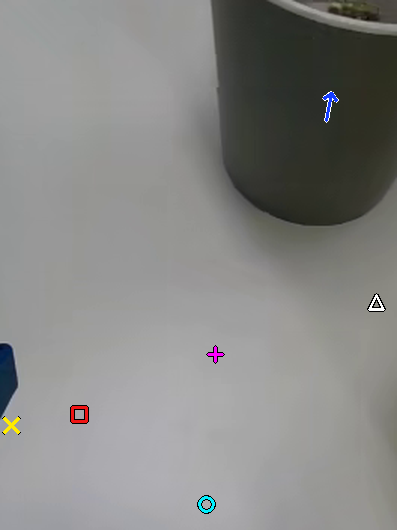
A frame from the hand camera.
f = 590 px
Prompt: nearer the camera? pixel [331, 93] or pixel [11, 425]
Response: Pixel [331, 93]

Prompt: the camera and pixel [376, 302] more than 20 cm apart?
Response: Yes

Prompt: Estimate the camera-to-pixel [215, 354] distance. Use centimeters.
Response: 43.6 cm

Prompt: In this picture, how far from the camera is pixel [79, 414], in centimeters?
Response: 41.0 cm

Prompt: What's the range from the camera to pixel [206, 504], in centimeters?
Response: 38.9 cm

